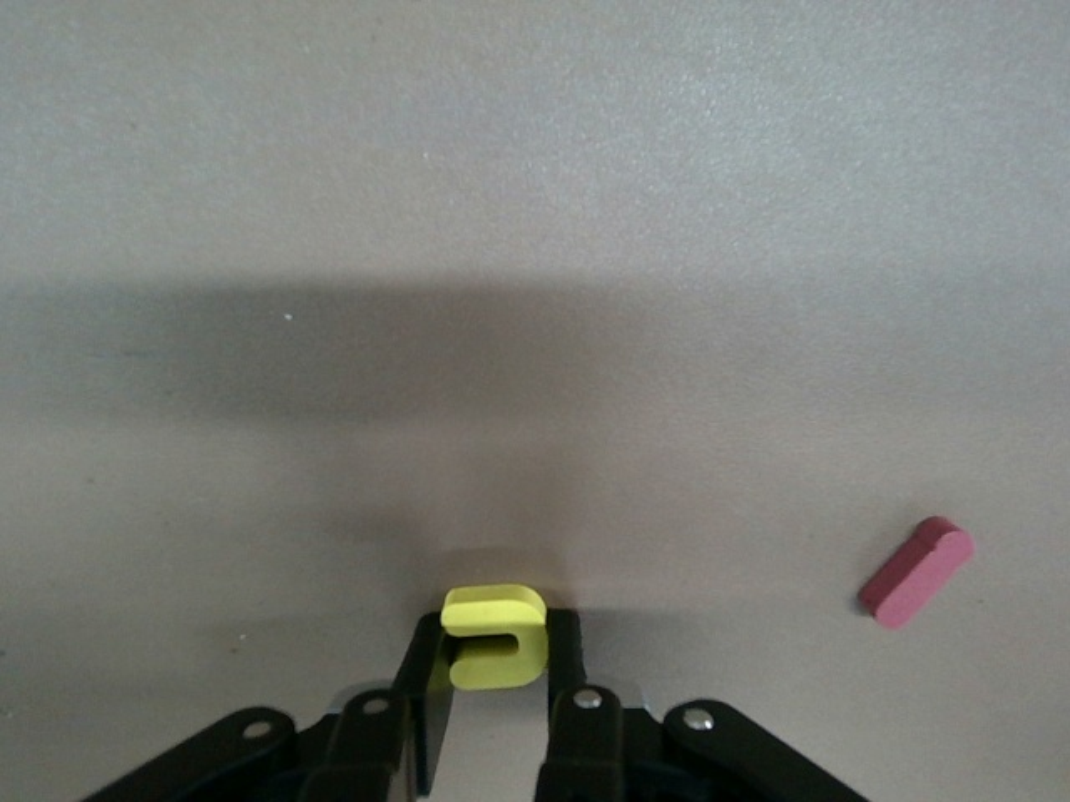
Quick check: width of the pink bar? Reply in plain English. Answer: Approximately 1.3 cm.
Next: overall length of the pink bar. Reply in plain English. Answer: It's 2.8 cm long.
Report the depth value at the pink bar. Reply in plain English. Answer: Approximately 14.8 cm.
